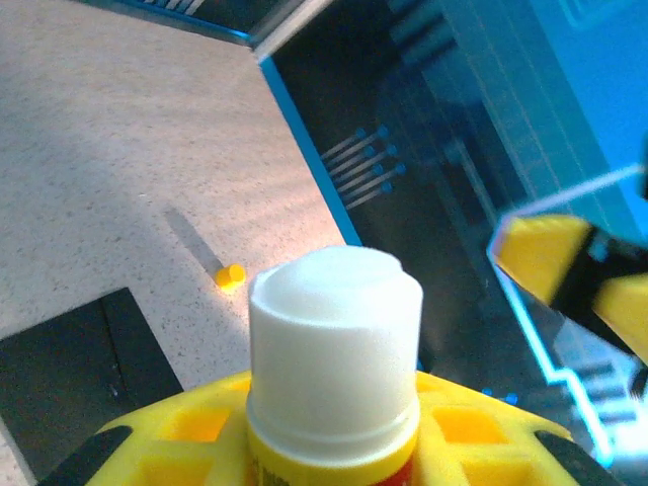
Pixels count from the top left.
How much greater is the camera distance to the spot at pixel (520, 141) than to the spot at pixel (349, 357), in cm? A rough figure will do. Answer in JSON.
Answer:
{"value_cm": 56}
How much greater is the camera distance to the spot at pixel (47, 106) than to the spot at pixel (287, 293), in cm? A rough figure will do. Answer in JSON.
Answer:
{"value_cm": 33}
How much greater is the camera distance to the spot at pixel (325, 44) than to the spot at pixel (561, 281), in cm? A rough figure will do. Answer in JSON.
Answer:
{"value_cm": 47}
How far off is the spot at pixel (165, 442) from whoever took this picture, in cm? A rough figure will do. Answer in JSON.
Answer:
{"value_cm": 6}
